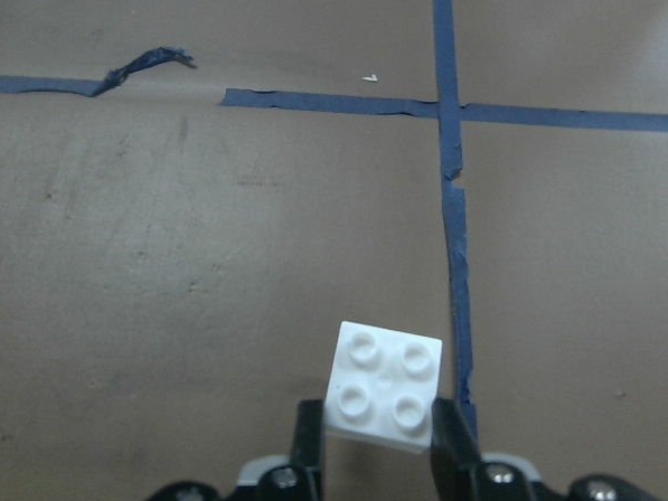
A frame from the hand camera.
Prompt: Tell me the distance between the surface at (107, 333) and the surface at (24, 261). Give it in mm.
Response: I'd say 48 mm.

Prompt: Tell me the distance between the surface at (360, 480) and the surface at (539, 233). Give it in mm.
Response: I'd say 121 mm.

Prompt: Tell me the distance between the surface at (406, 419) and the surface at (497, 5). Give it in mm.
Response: I'd say 226 mm.

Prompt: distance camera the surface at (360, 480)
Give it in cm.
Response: 17.6 cm.

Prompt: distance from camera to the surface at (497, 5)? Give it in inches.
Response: I'd estimate 10.7 in.

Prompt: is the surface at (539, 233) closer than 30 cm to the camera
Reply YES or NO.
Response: YES

